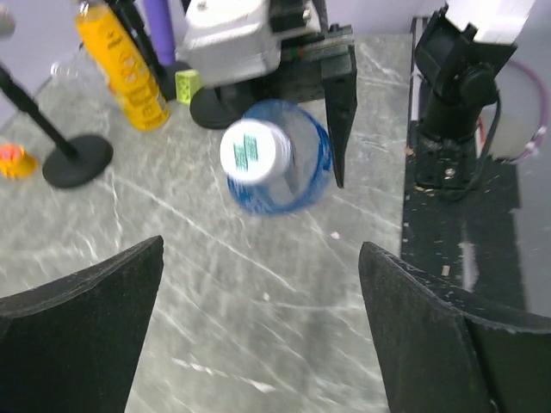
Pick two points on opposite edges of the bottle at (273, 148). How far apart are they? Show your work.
True size ~ 6.4 cm
Opposite edges: (260, 103), (293, 211)
Size in the image = sqrt((293 - 260)**2 + (211 - 103)**2) = 113 px
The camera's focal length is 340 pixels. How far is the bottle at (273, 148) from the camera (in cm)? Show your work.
Depth = focal length * true size / size in the image = 340 * 6.4 / 113 = 19.3 cm
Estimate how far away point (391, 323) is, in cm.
10.6
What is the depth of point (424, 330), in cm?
8.3
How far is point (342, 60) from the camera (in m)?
0.196
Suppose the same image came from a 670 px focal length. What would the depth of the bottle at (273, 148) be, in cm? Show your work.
Depth = focal length * true size / size in the image = 670 * 6.4 / 113 = 37.9 cm
